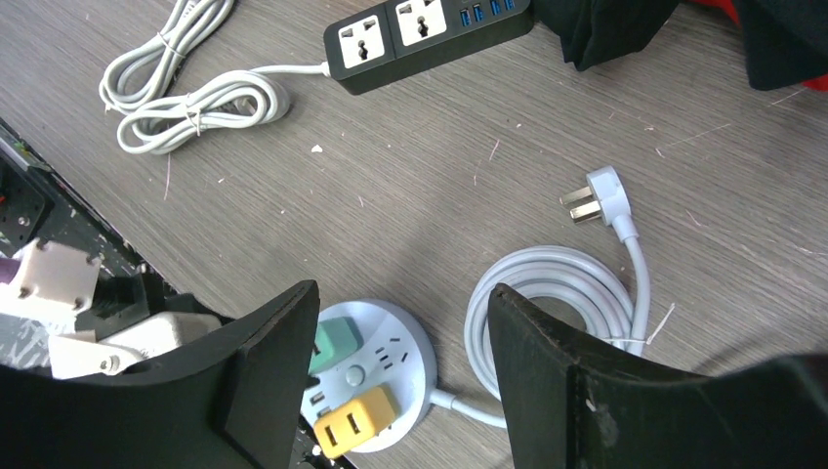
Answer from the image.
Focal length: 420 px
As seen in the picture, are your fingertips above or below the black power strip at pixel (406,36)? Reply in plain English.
The fingertips appear below the black power strip at pixel (406,36) in the picture.
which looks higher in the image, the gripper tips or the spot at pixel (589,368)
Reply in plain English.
The gripper tips are higher in the image.
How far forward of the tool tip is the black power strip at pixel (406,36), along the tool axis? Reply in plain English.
Around 23.6 centimetres forward.
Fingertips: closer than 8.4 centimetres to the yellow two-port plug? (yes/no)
No.
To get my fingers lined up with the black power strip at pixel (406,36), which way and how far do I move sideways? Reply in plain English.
Roughly 0.2 centimetres right.
